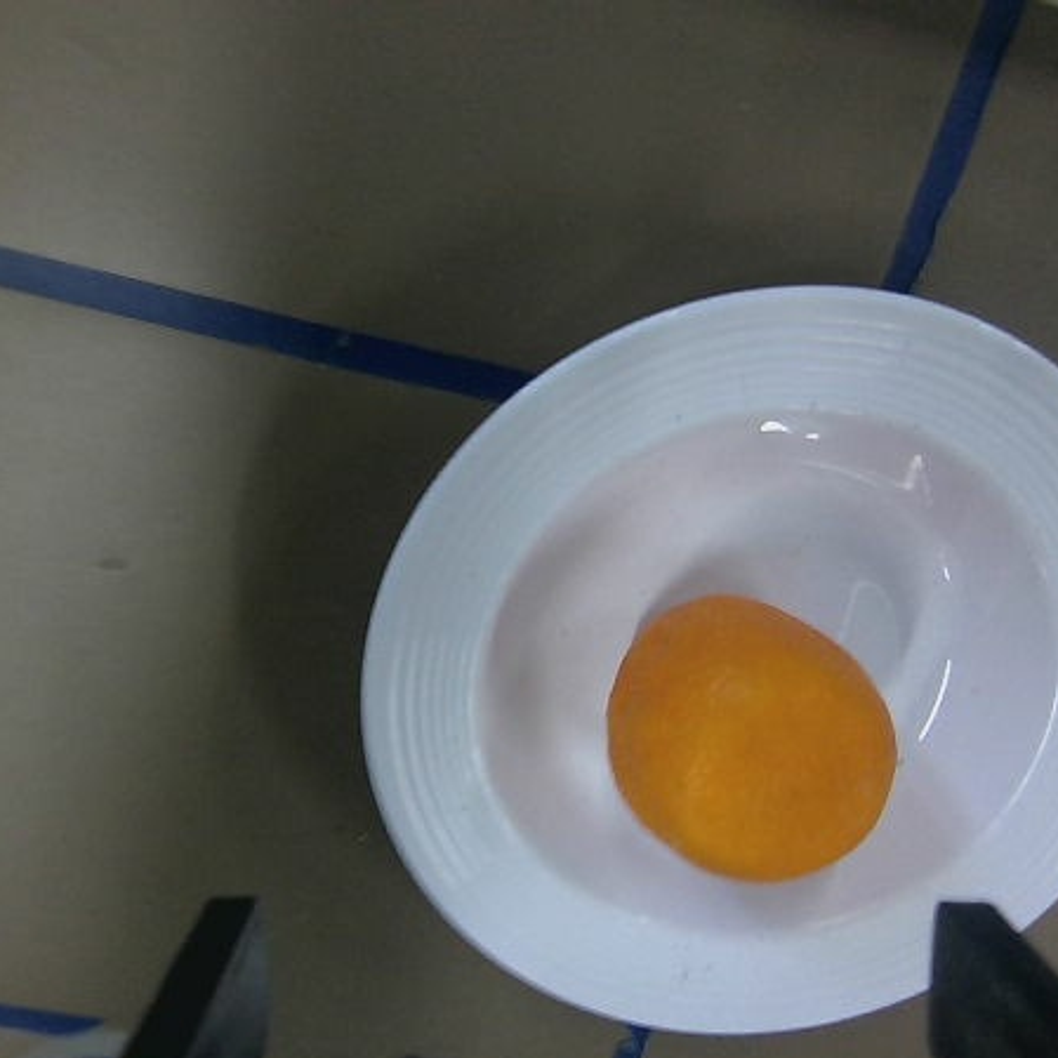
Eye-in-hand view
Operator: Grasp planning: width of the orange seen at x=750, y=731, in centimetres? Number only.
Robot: 8.4
